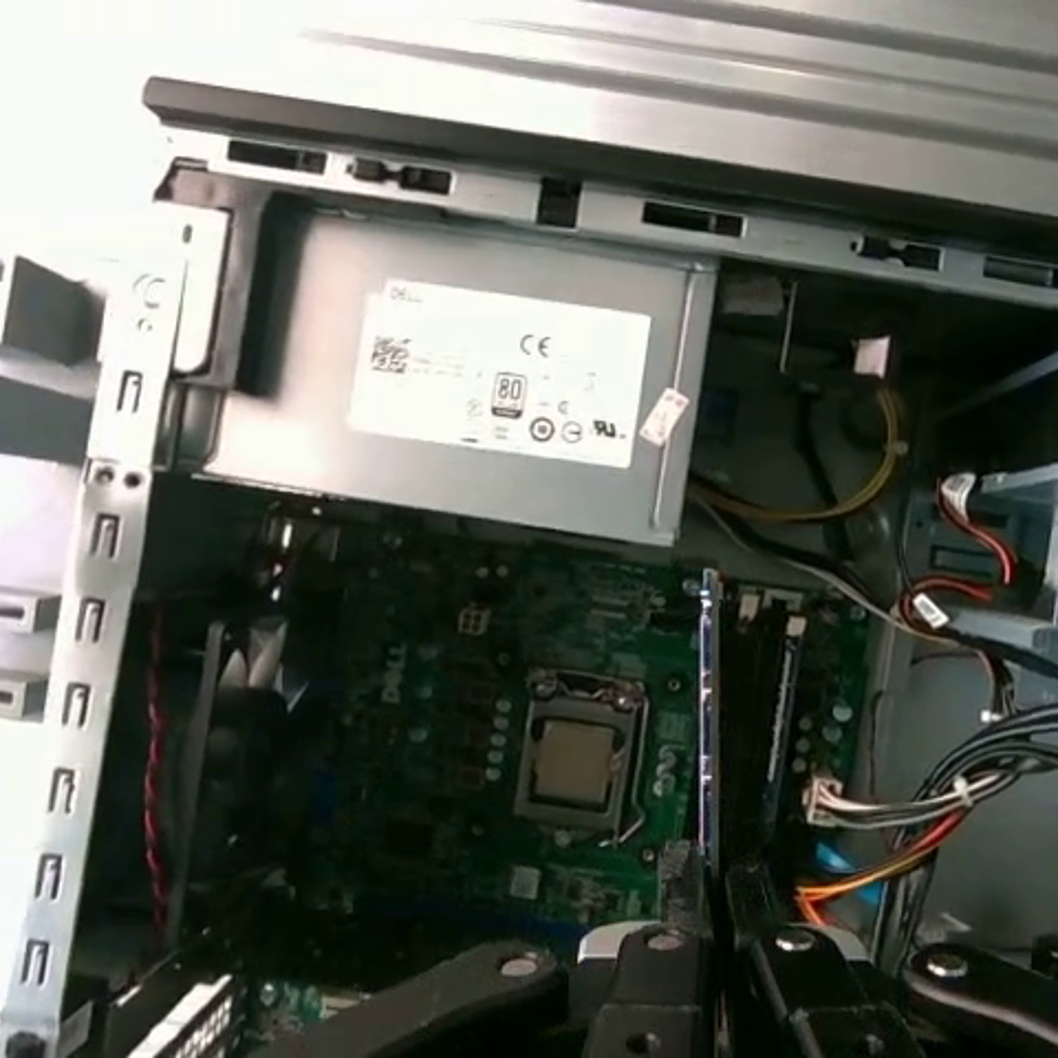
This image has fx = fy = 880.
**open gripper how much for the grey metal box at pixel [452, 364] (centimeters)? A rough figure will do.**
approximately 8 centimeters

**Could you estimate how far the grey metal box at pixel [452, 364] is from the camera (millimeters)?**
approximately 239 millimeters

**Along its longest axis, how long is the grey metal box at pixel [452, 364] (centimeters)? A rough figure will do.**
approximately 12 centimeters

